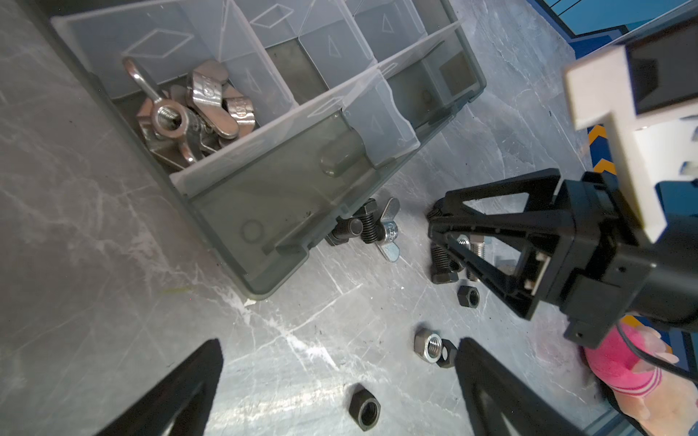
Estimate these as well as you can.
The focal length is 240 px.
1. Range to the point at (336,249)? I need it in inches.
Roughly 7.9 in.
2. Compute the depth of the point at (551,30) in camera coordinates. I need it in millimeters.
Roughly 527 mm.
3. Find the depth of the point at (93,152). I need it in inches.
Roughly 5.4 in.
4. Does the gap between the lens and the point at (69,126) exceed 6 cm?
Yes.
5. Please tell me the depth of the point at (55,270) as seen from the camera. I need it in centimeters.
Roughly 12.3 cm.
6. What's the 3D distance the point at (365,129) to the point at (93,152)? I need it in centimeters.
Roughly 18.0 cm.
